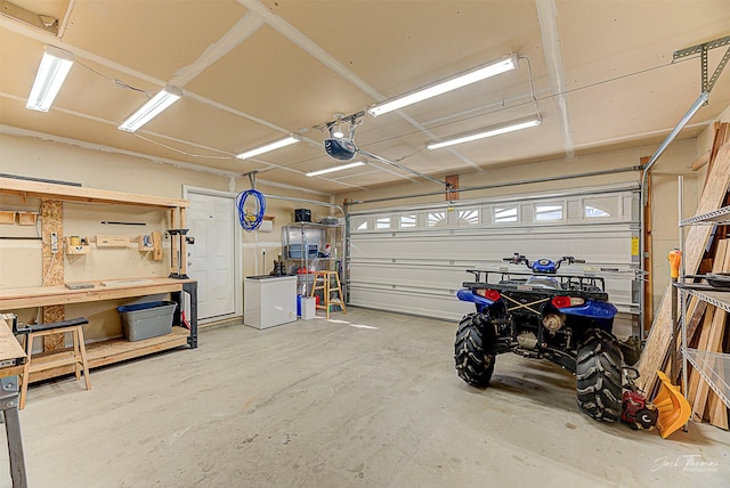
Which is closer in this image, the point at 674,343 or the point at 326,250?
the point at 674,343

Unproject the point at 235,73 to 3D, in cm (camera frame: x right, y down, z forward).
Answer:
(-99, -131, 231)

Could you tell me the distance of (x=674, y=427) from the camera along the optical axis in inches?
82.2

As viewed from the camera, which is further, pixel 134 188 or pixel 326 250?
pixel 326 250

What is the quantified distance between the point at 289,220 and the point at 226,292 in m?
1.97

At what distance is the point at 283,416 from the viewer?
95.0 inches

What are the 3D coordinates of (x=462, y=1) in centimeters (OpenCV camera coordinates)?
(53, -132, 164)

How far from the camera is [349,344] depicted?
4.24 meters

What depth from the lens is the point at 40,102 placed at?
2609 mm

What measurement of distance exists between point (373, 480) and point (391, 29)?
106 inches

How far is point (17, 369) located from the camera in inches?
53.6

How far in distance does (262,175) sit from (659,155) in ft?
18.9

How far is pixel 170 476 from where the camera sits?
178 cm

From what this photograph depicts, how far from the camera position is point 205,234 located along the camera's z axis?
16.7 feet

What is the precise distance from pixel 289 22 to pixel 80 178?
3.75 m

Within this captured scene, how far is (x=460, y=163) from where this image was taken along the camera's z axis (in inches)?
193

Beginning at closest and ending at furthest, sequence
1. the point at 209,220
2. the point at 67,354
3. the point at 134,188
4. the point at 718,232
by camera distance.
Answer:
the point at 718,232
the point at 67,354
the point at 134,188
the point at 209,220

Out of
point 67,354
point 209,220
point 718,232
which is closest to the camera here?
point 718,232

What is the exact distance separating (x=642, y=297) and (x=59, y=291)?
6911 millimetres

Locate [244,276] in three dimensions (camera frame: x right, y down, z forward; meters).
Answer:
(-2.24, 0.61, 5.60)

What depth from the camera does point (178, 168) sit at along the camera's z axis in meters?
4.70

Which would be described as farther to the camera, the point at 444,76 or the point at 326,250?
the point at 326,250

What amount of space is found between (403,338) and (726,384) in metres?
3.27
